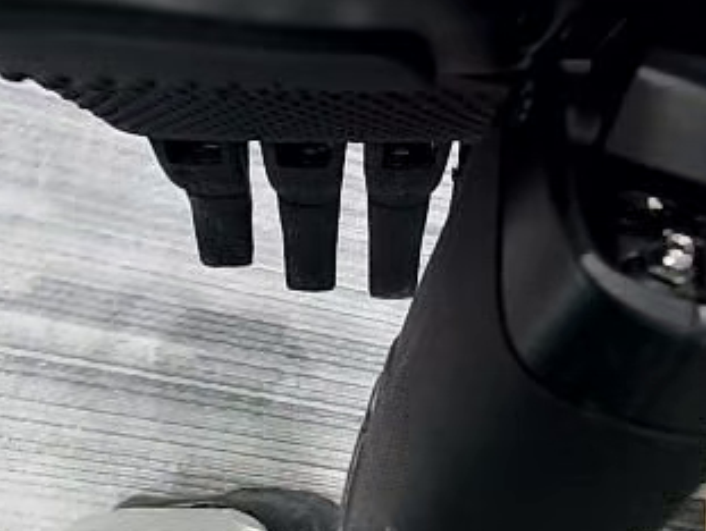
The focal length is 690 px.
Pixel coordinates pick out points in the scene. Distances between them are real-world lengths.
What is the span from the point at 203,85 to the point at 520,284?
0.038m

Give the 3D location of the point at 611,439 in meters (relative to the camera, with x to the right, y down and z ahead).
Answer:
(0.024, 0.016, 0.062)

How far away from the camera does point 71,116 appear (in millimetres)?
569

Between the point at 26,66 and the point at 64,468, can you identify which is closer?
the point at 26,66

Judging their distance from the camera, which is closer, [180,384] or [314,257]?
[314,257]

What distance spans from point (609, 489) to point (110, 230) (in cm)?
54.6

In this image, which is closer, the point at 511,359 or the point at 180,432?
the point at 511,359

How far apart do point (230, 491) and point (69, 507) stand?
0.398 ft

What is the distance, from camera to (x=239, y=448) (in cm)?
56.2

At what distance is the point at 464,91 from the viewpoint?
6.9cm

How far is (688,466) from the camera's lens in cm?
6.5

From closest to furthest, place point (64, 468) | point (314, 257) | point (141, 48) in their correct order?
point (141, 48) < point (314, 257) < point (64, 468)

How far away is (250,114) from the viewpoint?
0.266 feet

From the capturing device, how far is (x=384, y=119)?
8.2 cm

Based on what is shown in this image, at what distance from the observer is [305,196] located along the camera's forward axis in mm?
164

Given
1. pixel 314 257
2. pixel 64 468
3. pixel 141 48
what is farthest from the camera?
pixel 64 468

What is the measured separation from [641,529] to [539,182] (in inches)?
1.64

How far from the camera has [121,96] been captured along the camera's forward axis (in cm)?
7.6

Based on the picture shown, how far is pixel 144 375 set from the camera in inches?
21.87

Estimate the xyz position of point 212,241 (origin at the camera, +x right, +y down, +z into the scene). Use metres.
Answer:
(-0.037, -0.006, 0.182)

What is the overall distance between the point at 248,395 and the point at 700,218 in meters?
0.533

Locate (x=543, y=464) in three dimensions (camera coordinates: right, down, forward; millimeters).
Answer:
(19, 20, 67)

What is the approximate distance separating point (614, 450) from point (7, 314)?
562 mm
